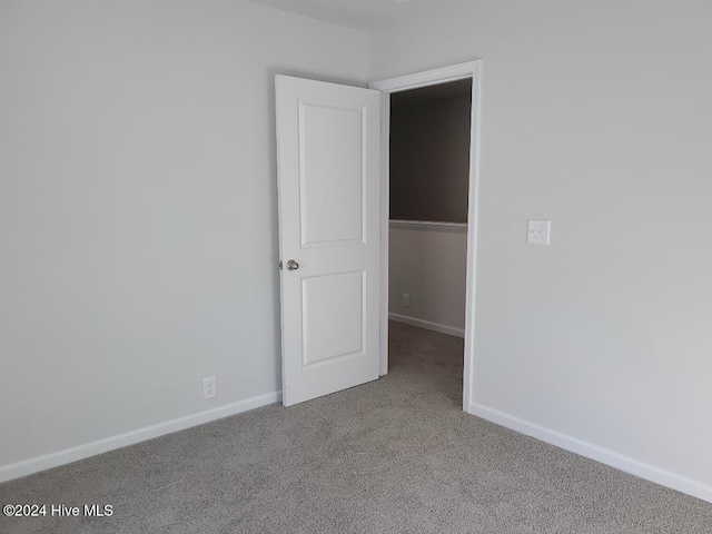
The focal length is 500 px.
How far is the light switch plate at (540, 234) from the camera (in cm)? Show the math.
Endpoints: (538, 219), (538, 244)
True span ≈ 12.9 cm
Span in pixels = 244 - 219 = 25 px
Distance = focal length × true span / span in pixels = 500 × 12.9 / 25 = 258.0 cm
